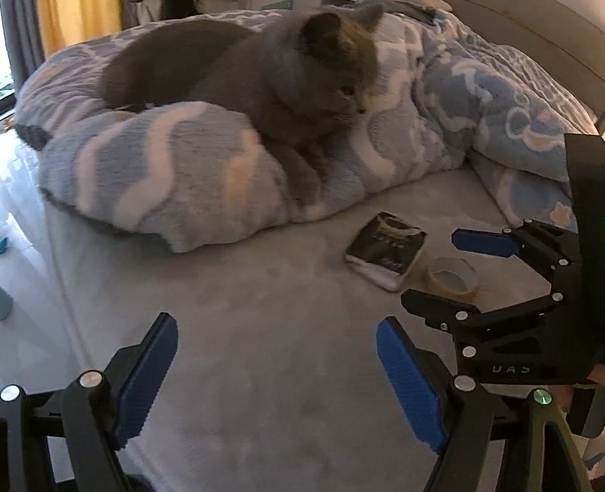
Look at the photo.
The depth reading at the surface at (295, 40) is 0.191 m.
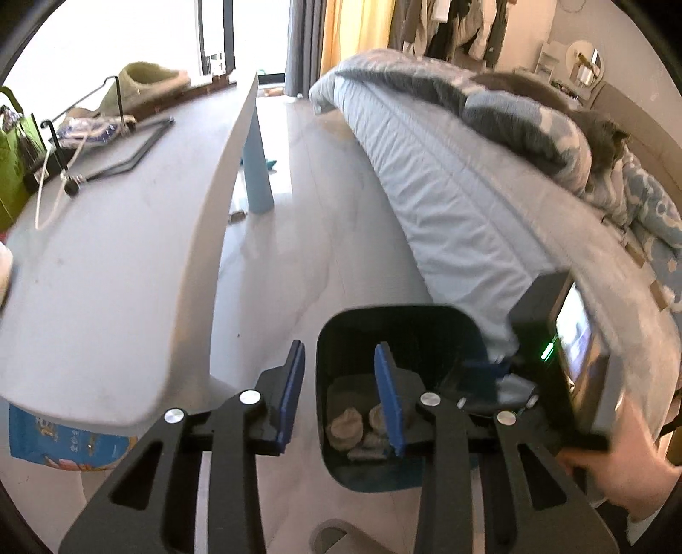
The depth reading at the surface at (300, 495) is 0.388 m.
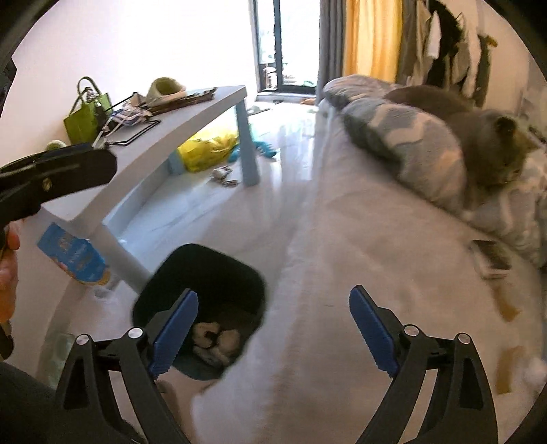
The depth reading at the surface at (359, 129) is 0.259 m.
